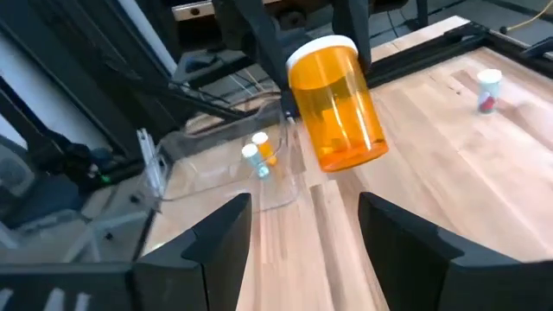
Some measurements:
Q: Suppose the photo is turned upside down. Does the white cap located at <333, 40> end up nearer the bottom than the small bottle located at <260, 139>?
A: Yes
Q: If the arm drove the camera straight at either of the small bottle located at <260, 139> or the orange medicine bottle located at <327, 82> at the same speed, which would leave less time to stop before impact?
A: The orange medicine bottle
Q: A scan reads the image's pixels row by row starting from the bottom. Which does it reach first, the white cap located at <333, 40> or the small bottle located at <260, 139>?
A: The small bottle
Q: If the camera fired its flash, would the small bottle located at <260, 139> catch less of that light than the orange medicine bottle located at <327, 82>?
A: Yes
